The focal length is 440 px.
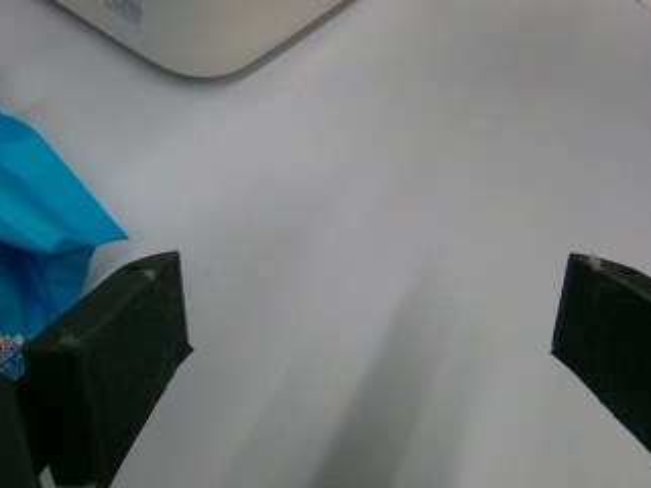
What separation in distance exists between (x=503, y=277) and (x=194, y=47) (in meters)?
0.16

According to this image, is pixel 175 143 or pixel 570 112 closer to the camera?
pixel 175 143

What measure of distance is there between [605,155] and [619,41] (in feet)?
0.43

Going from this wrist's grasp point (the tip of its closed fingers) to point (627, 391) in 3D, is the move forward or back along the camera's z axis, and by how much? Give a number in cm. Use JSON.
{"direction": "back", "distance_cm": 3.9}

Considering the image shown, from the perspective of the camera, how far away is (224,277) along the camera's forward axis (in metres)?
0.16

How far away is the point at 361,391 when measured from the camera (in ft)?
0.48

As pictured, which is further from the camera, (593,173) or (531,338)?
(593,173)

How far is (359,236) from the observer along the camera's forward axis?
0.589 ft

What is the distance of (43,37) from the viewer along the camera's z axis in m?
0.20

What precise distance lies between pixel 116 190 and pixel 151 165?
17mm

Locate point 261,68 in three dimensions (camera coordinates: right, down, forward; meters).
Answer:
(-0.032, -0.088, 0.222)

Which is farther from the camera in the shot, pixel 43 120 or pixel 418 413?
pixel 43 120

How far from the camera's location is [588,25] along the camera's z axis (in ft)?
1.02

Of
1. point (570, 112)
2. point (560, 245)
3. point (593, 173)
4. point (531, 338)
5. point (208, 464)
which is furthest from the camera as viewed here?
point (570, 112)

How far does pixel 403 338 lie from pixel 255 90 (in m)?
0.14

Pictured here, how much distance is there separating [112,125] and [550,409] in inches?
8.01

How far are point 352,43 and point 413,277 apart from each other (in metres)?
0.15

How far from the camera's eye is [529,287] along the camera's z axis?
18.2 centimetres

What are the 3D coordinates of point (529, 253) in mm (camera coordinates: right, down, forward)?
(90, 4, 192)

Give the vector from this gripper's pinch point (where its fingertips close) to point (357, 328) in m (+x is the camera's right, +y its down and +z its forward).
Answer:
(0.000, 0.023, 0.045)

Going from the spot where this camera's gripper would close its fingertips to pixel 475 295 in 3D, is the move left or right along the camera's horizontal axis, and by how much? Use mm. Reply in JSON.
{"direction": "right", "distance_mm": 48}

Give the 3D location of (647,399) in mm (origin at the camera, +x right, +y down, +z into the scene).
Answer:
(52, 25, 70)

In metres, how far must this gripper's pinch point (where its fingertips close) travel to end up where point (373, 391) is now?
0.05

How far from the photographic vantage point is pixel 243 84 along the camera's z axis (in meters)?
0.21

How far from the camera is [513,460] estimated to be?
144 millimetres

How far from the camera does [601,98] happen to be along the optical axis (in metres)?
0.27

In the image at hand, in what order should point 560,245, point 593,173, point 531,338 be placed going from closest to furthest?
point 531,338 → point 560,245 → point 593,173
